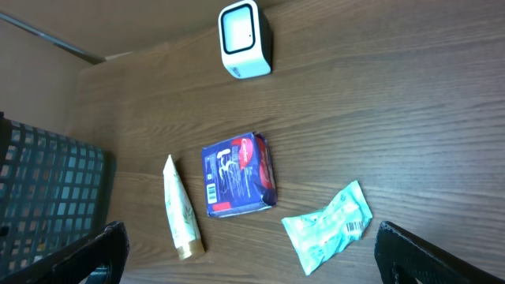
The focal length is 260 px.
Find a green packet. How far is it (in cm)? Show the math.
Location: (323, 229)
Opposite edges: (294, 247), (369, 208)
Apparent size = sqrt((369 - 294)^2 + (247 - 208)^2) = 85 px
Real size: about 12.6 cm
Depth = focal length * real size / apparent size = 260 * 12.6 / 85 = 38.5 cm
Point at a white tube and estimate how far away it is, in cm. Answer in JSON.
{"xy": [186, 237], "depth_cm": 47.8}
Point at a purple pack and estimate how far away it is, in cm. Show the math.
Location: (241, 192)
Opposite edges: (231, 138), (243, 213)
Apparent size = sqrt((243 - 231)^2 + (213 - 138)^2) = 76 px
Real size: about 13.1 cm
Depth = focal length * real size / apparent size = 260 * 13.1 / 76 = 44.8 cm
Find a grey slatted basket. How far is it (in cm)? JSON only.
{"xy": [57, 173], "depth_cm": 57.0}
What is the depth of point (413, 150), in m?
0.362
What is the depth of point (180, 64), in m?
0.671
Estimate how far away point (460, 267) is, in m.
0.061
